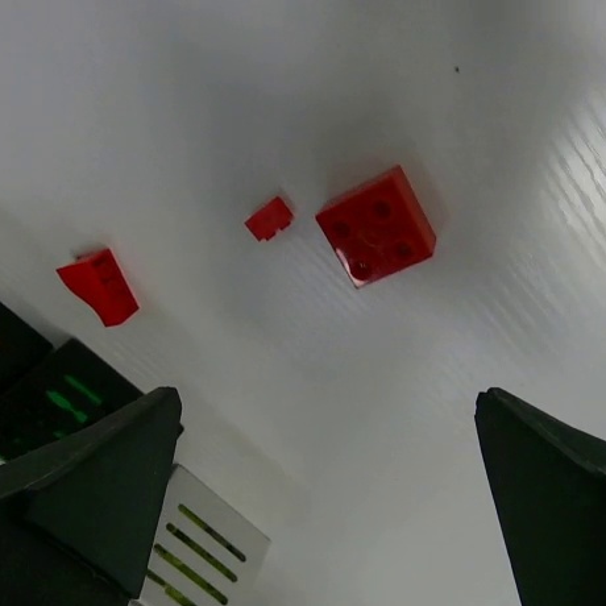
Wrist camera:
**Question:** Copying the photo's arrangement of the square brick @ (x=377, y=225) and the wedge onto a shelf, which side would the wedge occupy, left or right?
**Answer:** left

**Question:** Which direction, as seen by the camera, would carry the wedge toward the square brick @ (x=377, y=225) rather than away from it: left or right?
**Answer:** right

